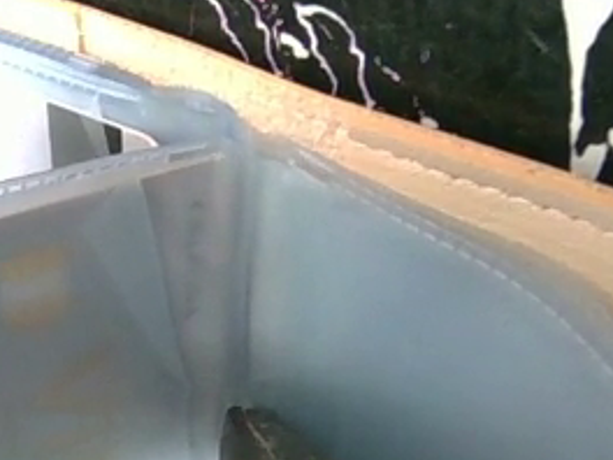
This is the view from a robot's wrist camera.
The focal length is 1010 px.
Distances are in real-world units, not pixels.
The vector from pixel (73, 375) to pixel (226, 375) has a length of 0.9 inches.
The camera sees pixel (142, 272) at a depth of 5.0 inches.
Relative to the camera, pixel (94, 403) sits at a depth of 5.2 inches.
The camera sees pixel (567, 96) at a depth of 4.1 inches.
